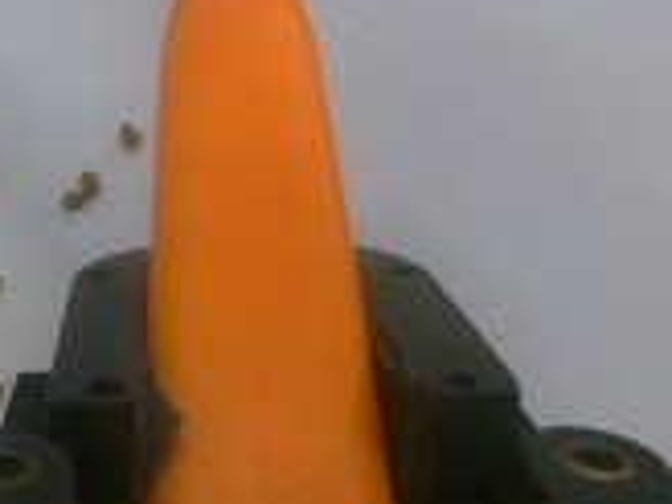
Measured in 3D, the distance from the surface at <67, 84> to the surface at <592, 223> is 12.4 cm.
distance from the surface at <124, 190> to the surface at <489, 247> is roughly 7.9 cm
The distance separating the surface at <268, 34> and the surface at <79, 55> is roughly 13.2 cm.
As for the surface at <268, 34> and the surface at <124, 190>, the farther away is the surface at <124, 190>.
